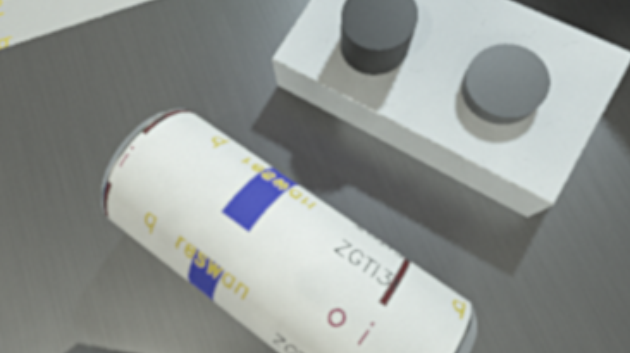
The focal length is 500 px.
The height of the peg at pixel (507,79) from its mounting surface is 0.8 cm.
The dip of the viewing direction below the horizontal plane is 75 degrees.
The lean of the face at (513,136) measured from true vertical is 90 degrees.
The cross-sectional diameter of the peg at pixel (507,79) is 3.0 cm.
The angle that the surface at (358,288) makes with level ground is 15 degrees.
